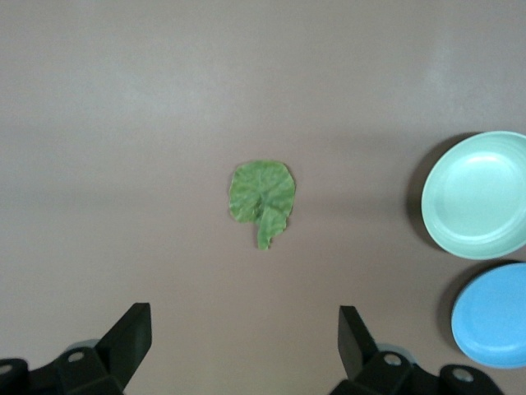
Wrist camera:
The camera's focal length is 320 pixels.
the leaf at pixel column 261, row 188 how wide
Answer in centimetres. 10.2 centimetres
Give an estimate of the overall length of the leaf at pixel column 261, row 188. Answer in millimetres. 146 millimetres
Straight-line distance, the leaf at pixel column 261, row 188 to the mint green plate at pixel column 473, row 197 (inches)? 13.1 inches
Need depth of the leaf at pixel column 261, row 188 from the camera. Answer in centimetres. 51.1 centimetres
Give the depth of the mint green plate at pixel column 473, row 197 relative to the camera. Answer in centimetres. 49.5 centimetres
